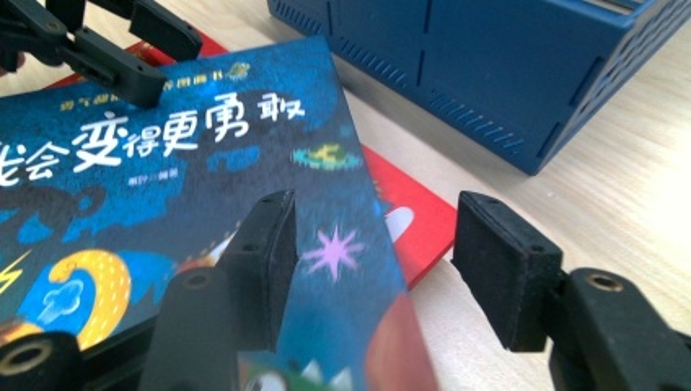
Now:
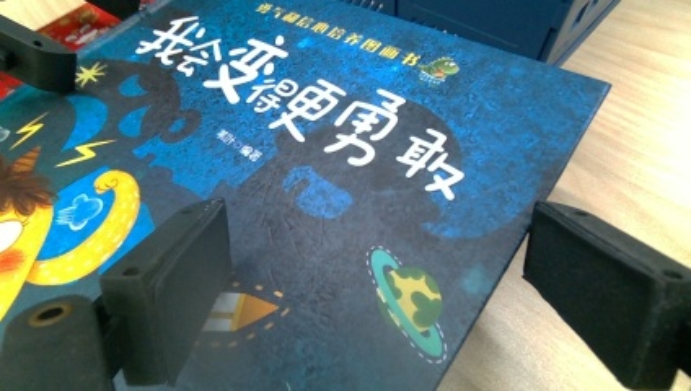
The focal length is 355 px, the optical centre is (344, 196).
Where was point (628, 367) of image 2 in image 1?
on the gripper
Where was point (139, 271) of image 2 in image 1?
on the gripper
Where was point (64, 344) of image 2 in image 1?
on the gripper
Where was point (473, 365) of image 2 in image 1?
out of view
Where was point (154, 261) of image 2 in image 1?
on the gripper
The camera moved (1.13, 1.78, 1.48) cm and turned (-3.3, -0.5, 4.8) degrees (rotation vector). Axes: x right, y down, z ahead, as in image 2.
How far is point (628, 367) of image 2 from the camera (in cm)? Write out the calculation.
Same point in image 1: it moves with the camera, so can't triangulate
Depth ≈ 6.5 cm
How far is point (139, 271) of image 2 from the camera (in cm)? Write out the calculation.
Same point in image 1: it moves with the camera, so can't triangulate
Depth ≈ 5.8 cm
